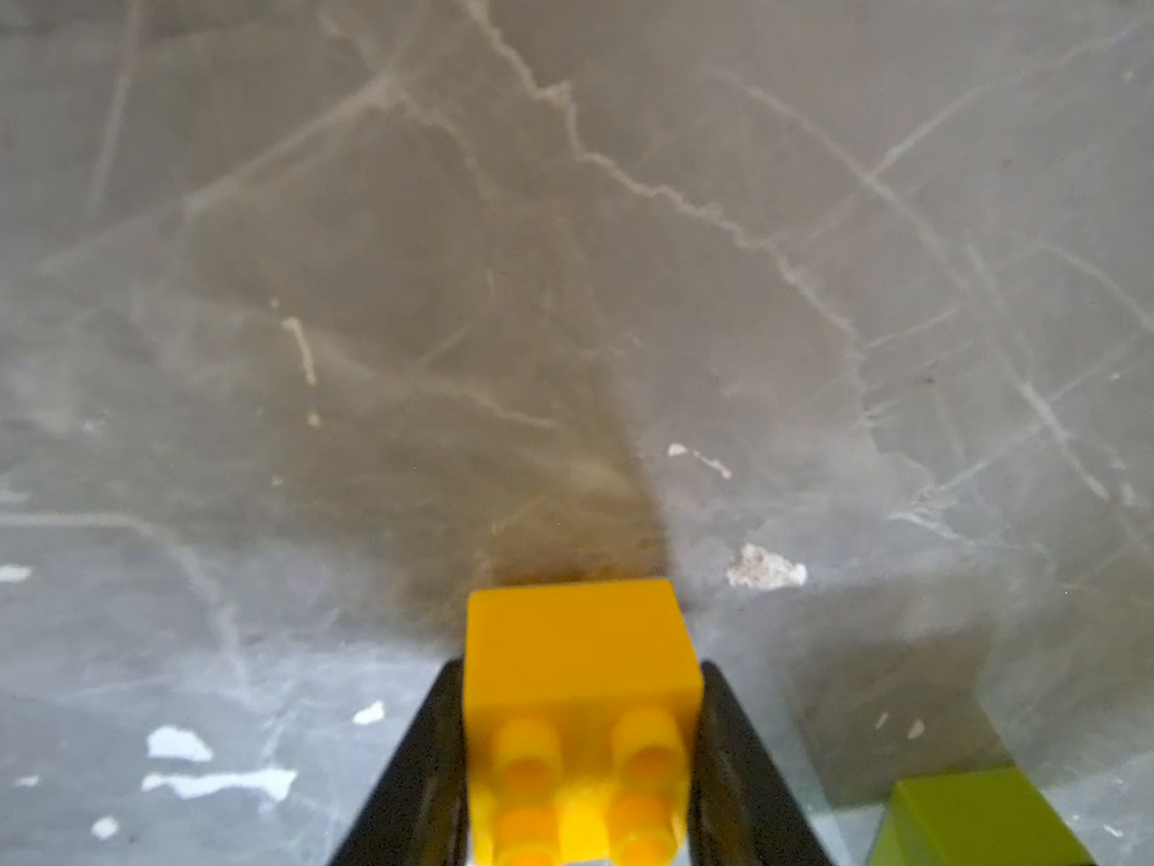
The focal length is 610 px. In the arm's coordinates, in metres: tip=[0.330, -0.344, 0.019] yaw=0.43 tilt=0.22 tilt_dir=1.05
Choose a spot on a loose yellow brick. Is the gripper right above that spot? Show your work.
Loose yellow brick: pixel (579, 634)
Where the gripper would land: (569, 700)
Gap right in the image ≈ 0.001 m
Gap up in the image ≈ 0.013 m
Image right, in the arm's axes = (cos(yaw), sin(yaw)) = (cos(0.43), sin(0.43)) = (0.909, 0.417)
Image up, in the arm's axes = (-sin(yaw), cos(yaw)) = (-0.417, 0.909)
Move = gap right × image right + gap up × image up = 0.001 × (0.909, 0.417) + 0.013 × (-0.417, 0.909) = (-0.005, 0.012) m
Goal = tip + move = (0.330, -0.344) + (-0.005, 0.012) = (0.325, -0.332) m
Distance to move = √((-0.005)² + 0.012²) = 0.013 m
Lined up (within 0.02 m)? 0.013 < 0.02, so yes
